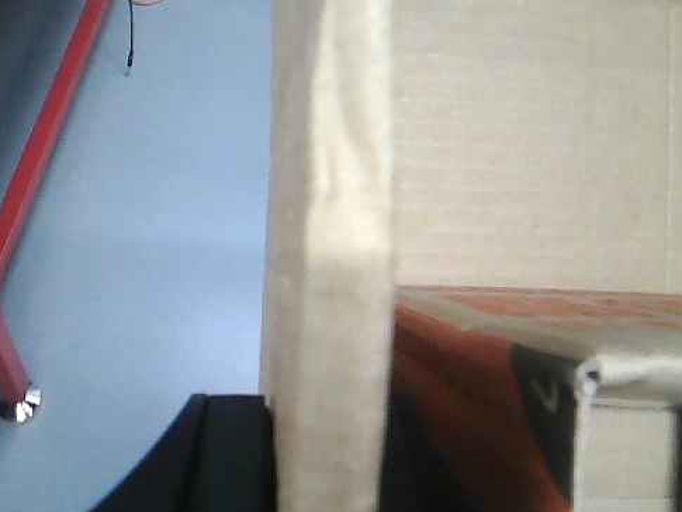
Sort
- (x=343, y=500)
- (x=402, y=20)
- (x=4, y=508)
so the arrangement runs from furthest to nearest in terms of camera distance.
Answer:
(x=4, y=508) > (x=402, y=20) > (x=343, y=500)

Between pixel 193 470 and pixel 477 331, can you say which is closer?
pixel 193 470

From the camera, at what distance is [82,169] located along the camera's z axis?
1071 mm

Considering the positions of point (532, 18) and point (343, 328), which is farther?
point (532, 18)

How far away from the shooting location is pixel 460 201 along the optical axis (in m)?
0.274

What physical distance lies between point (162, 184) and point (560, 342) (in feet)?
3.341

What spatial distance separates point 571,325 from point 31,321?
116.4 cm

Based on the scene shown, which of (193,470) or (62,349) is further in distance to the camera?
(62,349)

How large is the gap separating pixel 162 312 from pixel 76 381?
18.7 centimetres

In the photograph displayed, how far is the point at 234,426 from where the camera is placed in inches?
3.96

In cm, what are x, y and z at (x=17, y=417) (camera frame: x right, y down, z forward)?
(-51.4, 25.7, 107.9)

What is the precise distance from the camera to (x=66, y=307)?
3.923ft

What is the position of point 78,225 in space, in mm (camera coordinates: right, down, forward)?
(-426, -49, 1097)

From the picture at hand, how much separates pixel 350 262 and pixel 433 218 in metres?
0.191

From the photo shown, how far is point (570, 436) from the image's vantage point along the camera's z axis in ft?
0.397

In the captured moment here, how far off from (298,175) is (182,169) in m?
1.027

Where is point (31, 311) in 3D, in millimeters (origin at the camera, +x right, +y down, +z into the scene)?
(-529, 95, 1156)

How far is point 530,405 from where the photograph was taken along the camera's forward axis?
0.131 meters

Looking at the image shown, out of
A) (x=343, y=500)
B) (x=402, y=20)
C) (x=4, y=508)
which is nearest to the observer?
(x=343, y=500)

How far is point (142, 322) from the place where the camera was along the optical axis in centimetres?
123.7

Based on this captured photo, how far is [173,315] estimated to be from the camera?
4.028 feet

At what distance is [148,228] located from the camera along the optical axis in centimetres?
112.0

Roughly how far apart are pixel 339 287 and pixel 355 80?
2.8 cm
